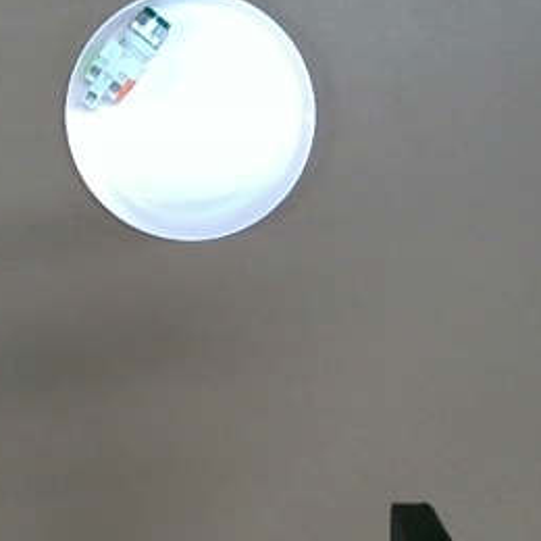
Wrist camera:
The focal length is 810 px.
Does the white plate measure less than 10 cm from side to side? Nope.
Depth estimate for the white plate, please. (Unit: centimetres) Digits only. 61.3
